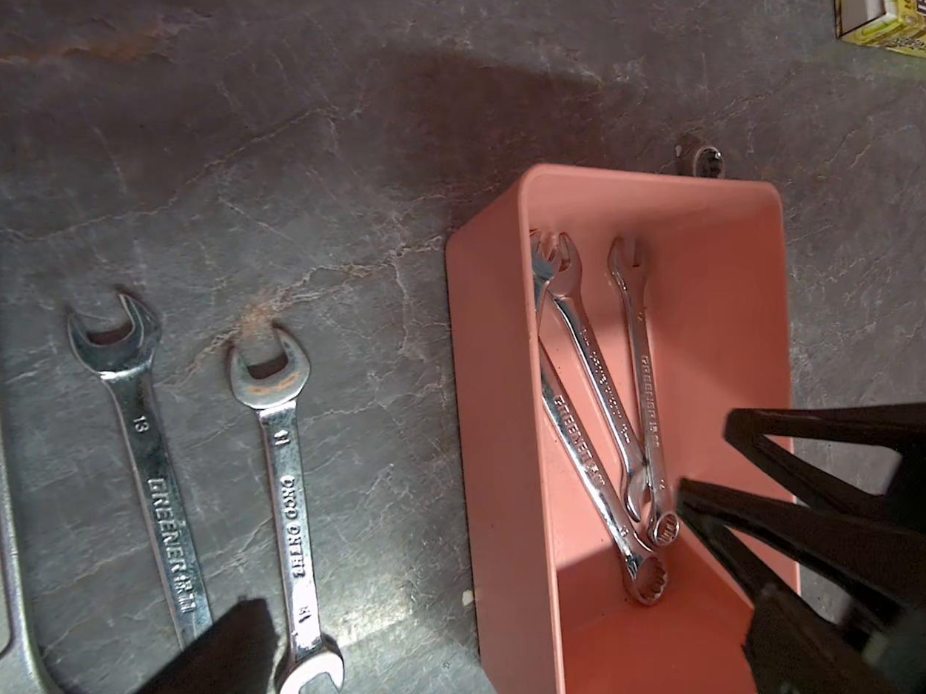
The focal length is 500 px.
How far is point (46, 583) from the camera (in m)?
0.170
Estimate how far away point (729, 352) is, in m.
0.277
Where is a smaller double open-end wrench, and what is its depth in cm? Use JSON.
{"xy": [628, 269], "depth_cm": 30.1}
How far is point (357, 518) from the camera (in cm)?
22.4
